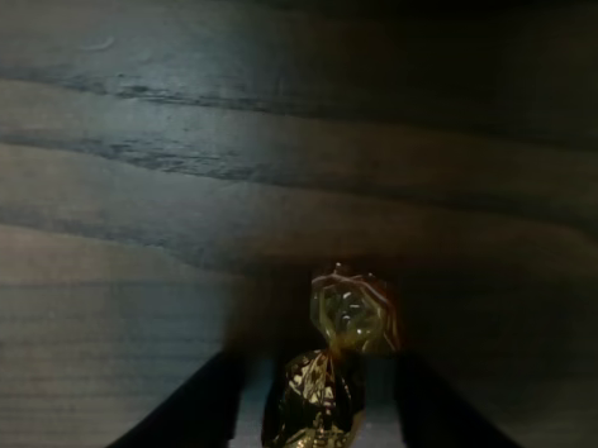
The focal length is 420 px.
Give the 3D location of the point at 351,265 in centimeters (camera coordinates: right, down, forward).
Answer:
(1.1, 0.9, 8.7)

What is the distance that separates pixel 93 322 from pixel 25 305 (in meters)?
0.015

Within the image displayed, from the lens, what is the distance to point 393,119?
0.078 metres

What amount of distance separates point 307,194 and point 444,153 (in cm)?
2.8

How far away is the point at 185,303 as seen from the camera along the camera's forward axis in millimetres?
93

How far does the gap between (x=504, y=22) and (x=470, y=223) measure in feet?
0.123

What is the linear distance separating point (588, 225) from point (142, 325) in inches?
3.87

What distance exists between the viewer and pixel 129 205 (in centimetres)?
8.6

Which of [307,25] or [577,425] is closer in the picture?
[307,25]

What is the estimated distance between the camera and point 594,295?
86 mm

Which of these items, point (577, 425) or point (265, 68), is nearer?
point (265, 68)

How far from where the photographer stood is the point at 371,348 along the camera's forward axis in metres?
0.082

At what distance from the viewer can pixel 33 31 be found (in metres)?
0.077

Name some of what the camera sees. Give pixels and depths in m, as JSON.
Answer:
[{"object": "candy", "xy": [323, 390], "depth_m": 0.082}]

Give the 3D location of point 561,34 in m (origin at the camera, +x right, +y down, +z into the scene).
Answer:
(0.047, -0.034, 0.071)

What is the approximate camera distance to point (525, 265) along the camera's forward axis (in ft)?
0.279

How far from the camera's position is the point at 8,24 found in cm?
7.7
